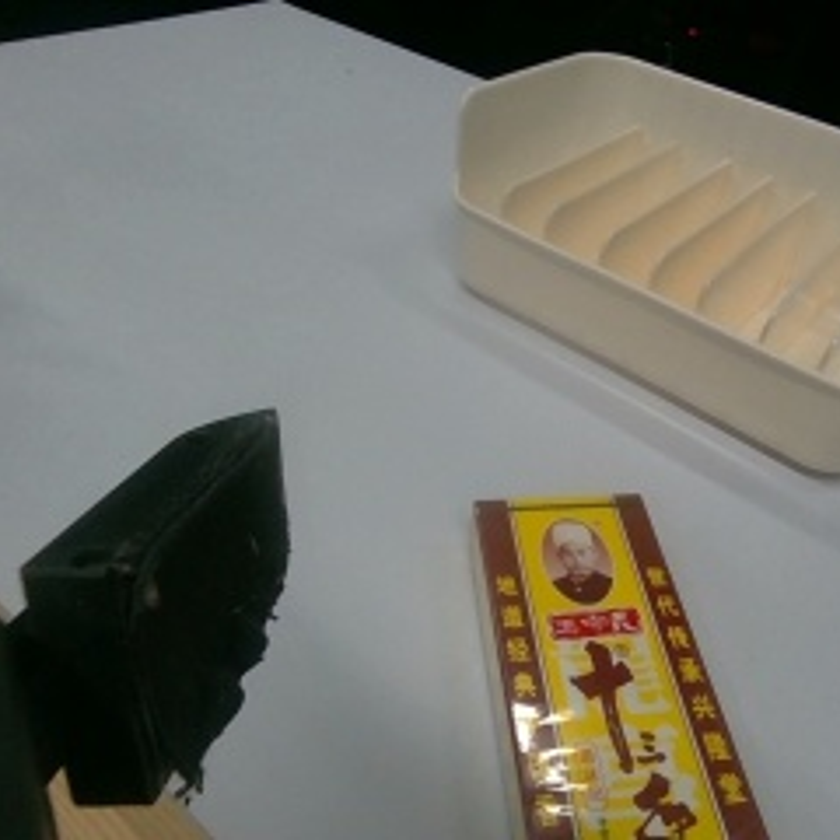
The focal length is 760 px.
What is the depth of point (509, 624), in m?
0.219
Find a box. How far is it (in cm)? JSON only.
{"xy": [621, 761], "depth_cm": 19.2}
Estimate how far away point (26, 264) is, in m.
0.363
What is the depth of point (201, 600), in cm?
7.0
